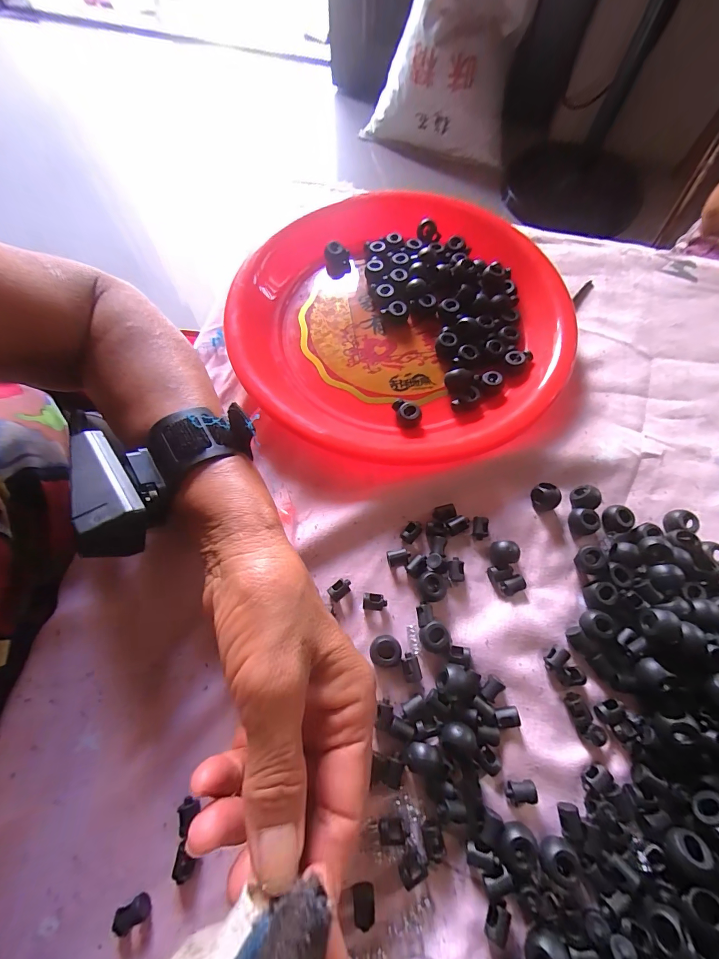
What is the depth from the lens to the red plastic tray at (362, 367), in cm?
28.8
